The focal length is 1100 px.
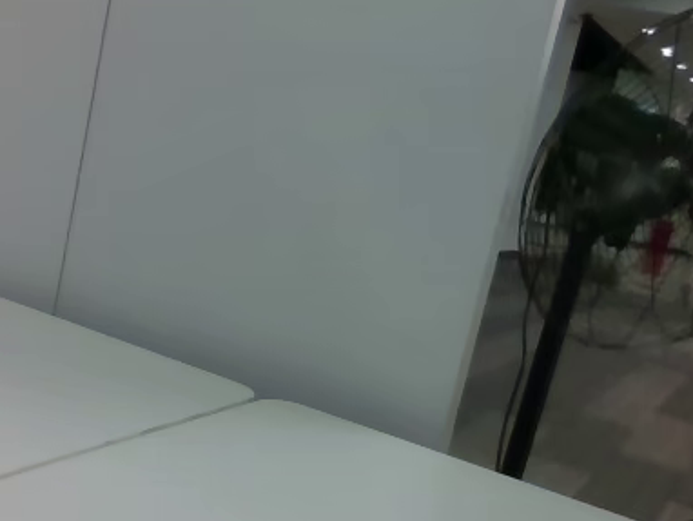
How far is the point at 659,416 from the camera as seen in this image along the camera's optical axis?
370.0cm

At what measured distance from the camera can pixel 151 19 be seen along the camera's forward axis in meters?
0.95

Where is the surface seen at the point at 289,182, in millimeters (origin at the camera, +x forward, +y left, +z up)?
(914, 47, 65)

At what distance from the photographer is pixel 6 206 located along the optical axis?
3.296 feet

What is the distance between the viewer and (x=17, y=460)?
61.0 cm

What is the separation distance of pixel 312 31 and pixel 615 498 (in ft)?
7.34

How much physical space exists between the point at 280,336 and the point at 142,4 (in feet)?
1.02

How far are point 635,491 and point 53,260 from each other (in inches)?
90.62

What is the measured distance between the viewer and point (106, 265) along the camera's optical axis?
0.97 m

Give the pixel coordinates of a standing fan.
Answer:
(617,200)

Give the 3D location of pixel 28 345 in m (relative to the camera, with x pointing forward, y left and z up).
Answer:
(0.849, 0.250, -0.067)

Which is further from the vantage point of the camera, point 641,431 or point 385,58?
point 641,431

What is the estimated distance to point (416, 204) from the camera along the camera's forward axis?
2.890ft

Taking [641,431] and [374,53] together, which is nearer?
[374,53]

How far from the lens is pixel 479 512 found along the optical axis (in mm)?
708

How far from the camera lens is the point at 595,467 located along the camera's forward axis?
307.2cm

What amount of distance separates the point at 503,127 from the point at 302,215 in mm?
175
